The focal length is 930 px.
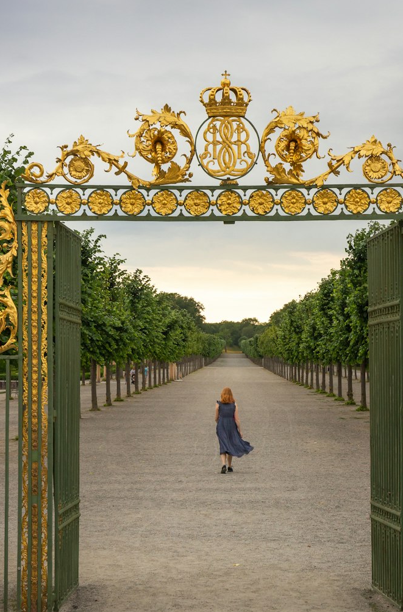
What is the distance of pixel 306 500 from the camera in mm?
14325

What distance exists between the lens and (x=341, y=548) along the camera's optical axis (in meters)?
10.9

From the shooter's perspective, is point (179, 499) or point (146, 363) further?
point (146, 363)

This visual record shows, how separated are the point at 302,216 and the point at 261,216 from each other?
0.37 metres

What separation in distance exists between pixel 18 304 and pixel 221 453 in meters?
10.5

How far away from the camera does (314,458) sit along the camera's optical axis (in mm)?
19803

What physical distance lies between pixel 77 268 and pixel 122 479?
836cm

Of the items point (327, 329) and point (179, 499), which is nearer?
point (179, 499)

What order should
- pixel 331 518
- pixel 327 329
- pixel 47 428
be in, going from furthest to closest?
pixel 327 329
pixel 331 518
pixel 47 428

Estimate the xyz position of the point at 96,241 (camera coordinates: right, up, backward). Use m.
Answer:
(-3.40, 2.10, -30.27)

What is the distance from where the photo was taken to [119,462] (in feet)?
63.1

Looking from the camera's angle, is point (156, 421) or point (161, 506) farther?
point (156, 421)

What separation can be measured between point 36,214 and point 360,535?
6076 mm

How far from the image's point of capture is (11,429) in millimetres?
25925

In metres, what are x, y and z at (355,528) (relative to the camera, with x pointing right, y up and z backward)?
(2.01, -2.92, -12.08)

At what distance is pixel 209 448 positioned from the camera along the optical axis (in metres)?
22.2

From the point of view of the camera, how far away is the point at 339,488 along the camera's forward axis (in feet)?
51.2

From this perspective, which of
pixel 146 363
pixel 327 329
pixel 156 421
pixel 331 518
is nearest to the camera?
pixel 331 518

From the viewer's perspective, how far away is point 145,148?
8.35 m

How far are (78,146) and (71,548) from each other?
376 cm

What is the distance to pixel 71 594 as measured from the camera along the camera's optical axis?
885 cm

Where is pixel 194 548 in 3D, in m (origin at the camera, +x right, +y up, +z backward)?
(-0.08, -2.84, -10.85)

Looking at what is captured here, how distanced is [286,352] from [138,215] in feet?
195
